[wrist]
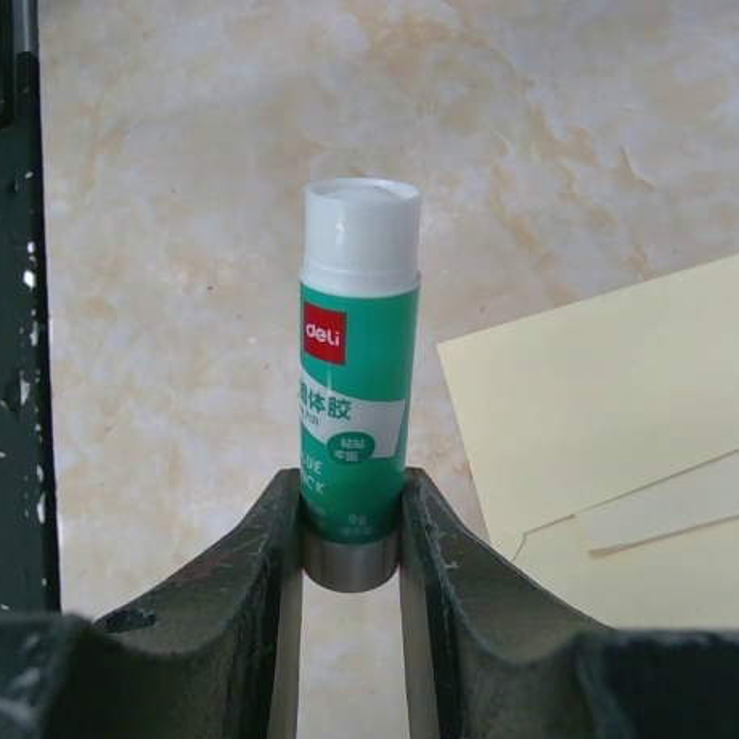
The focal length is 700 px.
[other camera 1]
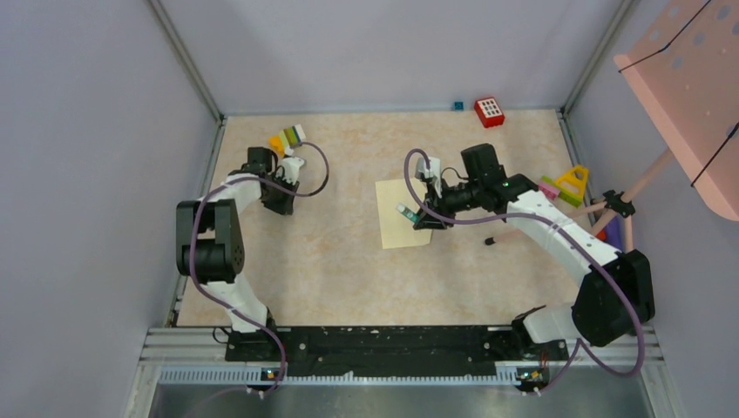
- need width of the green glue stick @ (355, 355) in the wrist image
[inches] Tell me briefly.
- Something like 0.7 inches.
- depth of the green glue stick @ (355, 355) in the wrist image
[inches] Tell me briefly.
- Around 4.2 inches.
